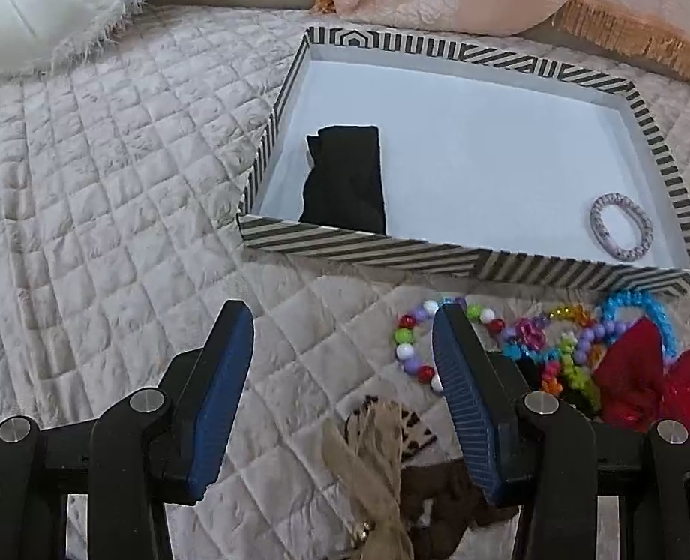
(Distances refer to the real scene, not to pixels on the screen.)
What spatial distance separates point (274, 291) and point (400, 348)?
0.275 feet

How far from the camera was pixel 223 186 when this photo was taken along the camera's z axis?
12.73 inches

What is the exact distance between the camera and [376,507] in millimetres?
190

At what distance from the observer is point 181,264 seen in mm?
288

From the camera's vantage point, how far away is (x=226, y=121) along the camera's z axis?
361 mm

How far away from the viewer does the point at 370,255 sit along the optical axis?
27.8 cm

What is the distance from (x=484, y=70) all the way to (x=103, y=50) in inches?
15.95

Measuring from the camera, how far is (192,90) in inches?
15.10

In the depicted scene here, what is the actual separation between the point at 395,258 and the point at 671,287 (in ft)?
0.663

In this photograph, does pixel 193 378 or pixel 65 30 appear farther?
pixel 65 30

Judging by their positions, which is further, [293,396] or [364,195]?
[364,195]

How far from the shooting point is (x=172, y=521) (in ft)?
0.682

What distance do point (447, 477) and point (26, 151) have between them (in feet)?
1.358

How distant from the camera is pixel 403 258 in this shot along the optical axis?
0.276m

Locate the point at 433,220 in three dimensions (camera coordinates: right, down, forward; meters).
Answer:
(0.061, -0.040, 0.310)

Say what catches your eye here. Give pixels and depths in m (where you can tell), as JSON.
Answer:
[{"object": "tan leopard-print bow", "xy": [381, 501], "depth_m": 0.190}, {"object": "multicolour bead bracelet", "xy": [417, 341]}]

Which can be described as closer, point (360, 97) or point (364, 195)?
point (364, 195)

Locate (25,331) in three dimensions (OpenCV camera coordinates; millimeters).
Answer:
(-206, 42, 249)
